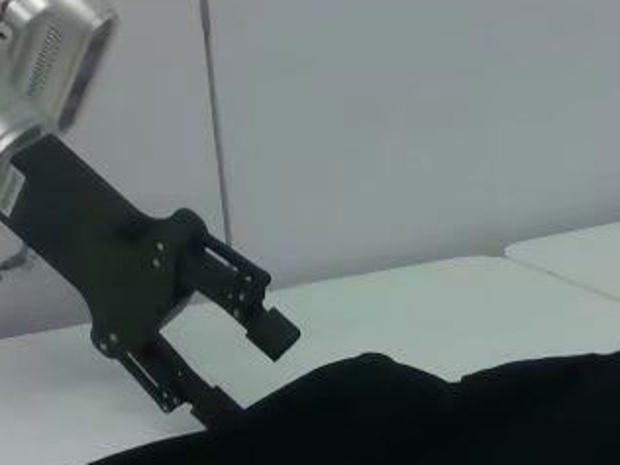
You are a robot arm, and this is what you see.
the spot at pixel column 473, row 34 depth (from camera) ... 870 mm
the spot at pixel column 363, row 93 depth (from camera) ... 849 mm
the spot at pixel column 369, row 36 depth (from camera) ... 841 mm
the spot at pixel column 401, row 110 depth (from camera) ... 862 mm
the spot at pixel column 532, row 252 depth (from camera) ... 872 mm
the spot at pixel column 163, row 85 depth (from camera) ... 797 mm
